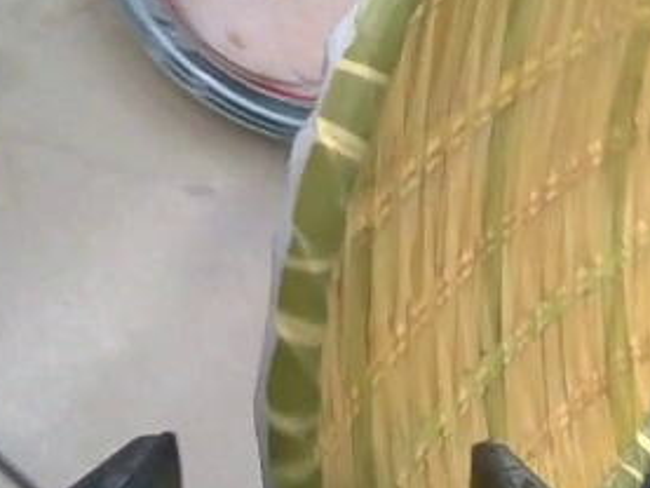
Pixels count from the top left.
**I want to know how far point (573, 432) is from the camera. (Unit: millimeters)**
212 mm.

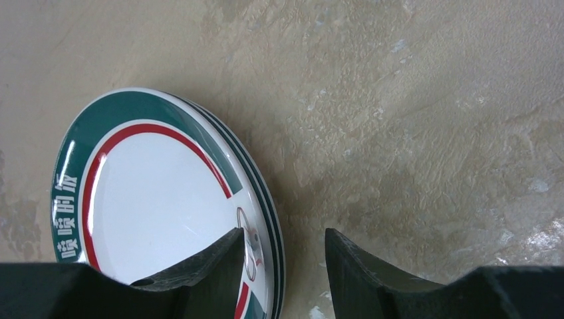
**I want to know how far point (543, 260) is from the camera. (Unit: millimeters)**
121 mm.

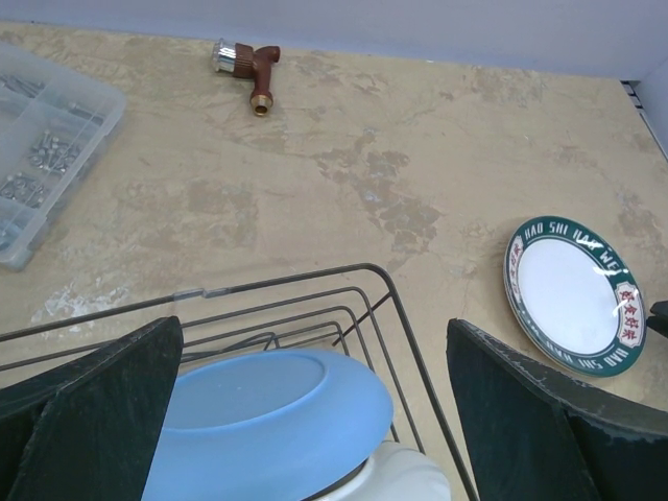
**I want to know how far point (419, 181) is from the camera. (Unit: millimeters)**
575 mm.

